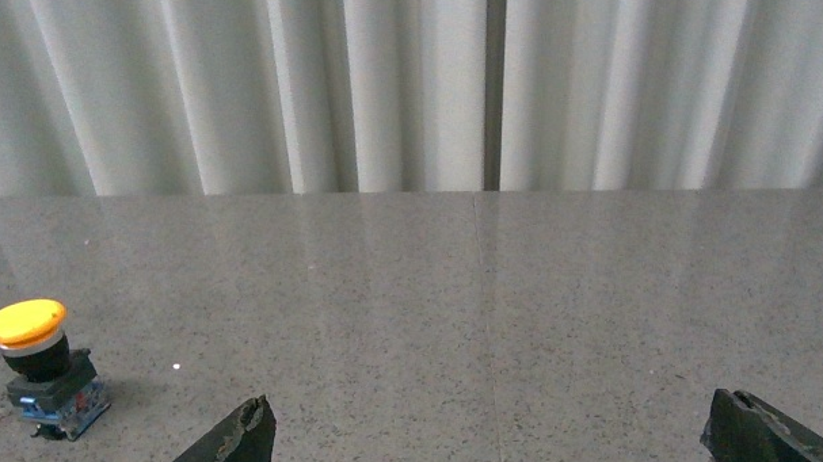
Q1. Determine whether the yellow button at (29, 323) is within 40 cm of the end-effector fingertips.
Options: No | Yes
A1. Yes

